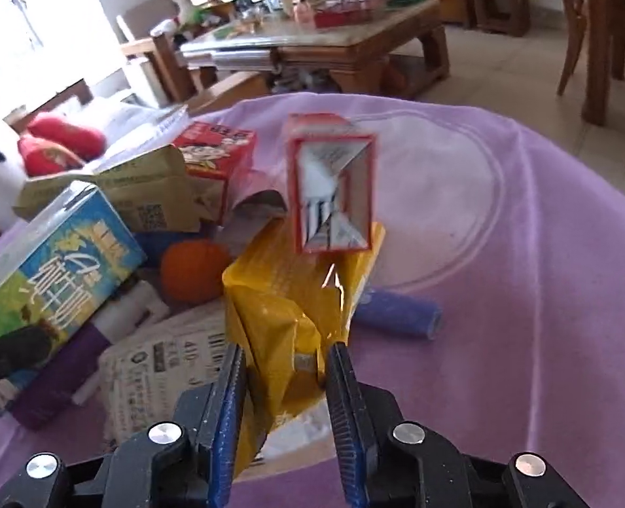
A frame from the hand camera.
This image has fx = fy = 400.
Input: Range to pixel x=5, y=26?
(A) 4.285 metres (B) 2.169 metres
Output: B
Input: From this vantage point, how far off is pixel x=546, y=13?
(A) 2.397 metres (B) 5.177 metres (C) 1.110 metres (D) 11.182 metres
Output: A
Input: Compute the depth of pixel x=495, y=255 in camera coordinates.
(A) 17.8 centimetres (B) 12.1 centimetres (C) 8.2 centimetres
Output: A
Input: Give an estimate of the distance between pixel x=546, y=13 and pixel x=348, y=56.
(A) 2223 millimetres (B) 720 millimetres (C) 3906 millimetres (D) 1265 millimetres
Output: A
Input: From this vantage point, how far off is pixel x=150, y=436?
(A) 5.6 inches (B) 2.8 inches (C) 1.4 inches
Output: B
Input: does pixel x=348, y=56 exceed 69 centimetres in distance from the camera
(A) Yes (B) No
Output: A
